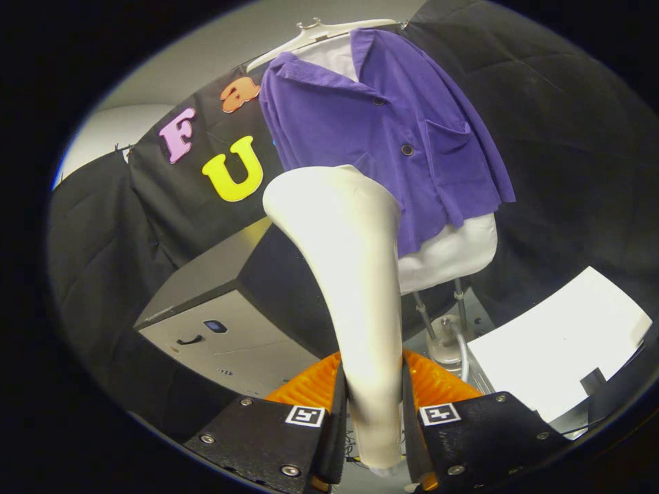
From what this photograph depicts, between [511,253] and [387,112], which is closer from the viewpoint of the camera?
[387,112]

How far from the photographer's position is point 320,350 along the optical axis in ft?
1.342

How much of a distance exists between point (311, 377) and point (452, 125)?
0.451 m

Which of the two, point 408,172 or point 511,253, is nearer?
point 408,172

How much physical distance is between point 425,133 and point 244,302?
0.427 meters

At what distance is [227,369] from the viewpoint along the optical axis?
0.457 meters

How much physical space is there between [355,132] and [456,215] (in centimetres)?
25.5

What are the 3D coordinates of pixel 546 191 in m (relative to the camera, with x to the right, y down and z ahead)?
(0.708, -0.233, 0.465)

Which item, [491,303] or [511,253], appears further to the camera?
[491,303]

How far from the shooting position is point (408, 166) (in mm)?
350

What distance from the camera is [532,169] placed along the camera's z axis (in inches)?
19.24

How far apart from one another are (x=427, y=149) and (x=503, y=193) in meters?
0.197

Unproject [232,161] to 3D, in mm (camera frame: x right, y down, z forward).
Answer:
(-481, -462, 935)

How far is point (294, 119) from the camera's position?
1.164 ft

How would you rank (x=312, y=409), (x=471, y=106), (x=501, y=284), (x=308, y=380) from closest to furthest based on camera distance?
(x=312, y=409) < (x=308, y=380) < (x=471, y=106) < (x=501, y=284)

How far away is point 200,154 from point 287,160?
2.762 ft

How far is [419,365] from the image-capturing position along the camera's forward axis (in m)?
0.098

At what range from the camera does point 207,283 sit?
0.349 metres

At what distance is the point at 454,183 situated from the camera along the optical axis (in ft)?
1.158

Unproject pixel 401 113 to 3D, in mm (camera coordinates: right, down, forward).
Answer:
(112, -274, 317)

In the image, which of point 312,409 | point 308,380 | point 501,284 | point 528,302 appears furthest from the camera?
point 501,284

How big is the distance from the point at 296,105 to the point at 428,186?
30.7cm

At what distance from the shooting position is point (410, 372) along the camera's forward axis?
0.092 meters
